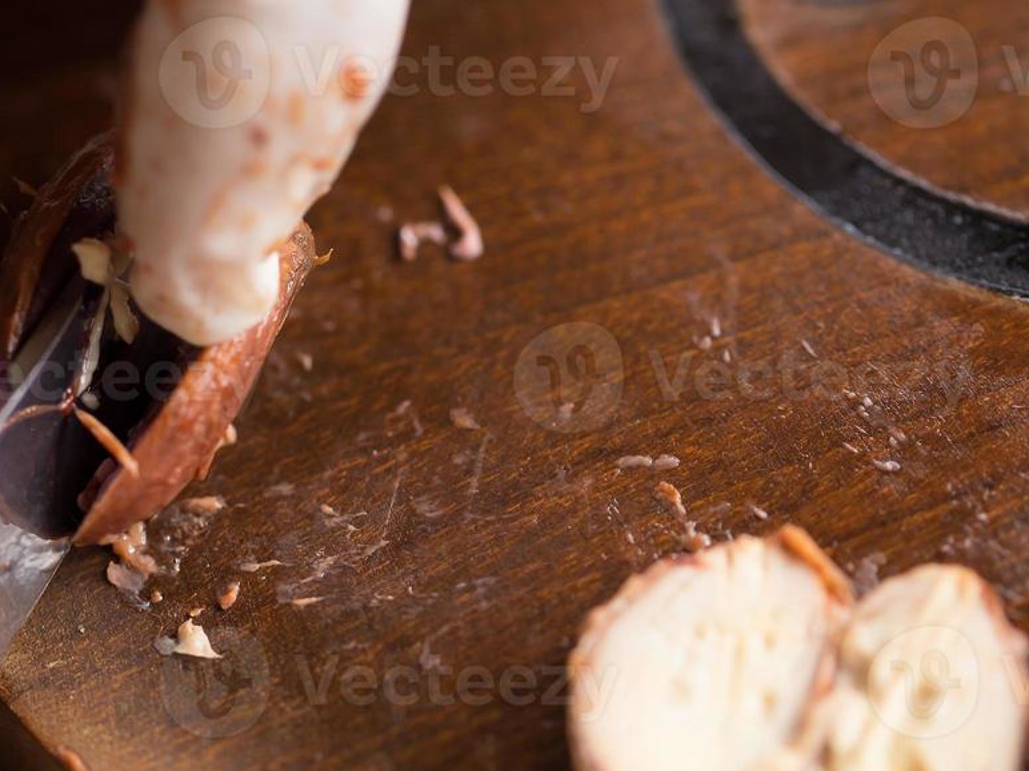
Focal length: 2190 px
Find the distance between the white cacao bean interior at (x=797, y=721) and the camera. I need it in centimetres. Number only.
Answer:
12.8
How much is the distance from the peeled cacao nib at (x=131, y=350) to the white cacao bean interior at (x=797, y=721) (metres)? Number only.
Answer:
0.048
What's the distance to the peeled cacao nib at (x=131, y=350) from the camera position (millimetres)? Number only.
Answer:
141
